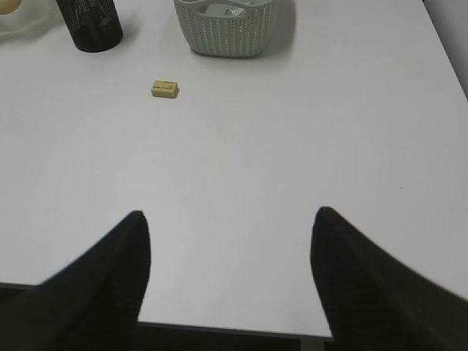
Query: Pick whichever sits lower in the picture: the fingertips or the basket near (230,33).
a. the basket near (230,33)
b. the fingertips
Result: b
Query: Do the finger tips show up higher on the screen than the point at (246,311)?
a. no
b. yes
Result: b
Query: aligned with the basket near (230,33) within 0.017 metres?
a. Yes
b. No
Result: b
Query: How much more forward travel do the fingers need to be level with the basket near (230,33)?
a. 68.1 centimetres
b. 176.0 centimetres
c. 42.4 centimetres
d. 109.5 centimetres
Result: c
